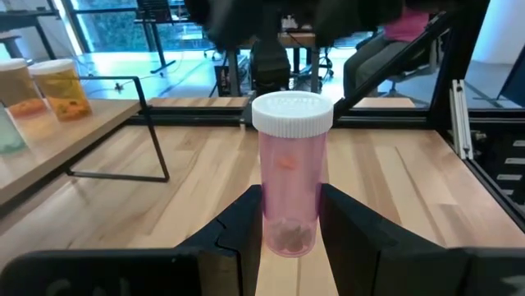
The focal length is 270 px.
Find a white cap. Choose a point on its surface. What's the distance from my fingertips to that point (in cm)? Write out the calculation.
Where the fingertips would meet: at (289, 197), depth ≈ 11.0 cm
White cap: at (292, 115), depth ≈ 8.1 cm
Ahead = object depth − fingertip depth = 8.1 − 11.0 = -2.9 cm
Right of the fingertips ≈ -0.2 cm
Down from the fingertips ≈ -3.0 cm
Total distance = √(ahead² + right² + down²) = √((-2.9)² + (-0.2)² + (-3.0)²) = 4.2 cm
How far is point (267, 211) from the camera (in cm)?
10.3
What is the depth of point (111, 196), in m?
0.433
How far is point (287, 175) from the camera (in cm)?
9.1
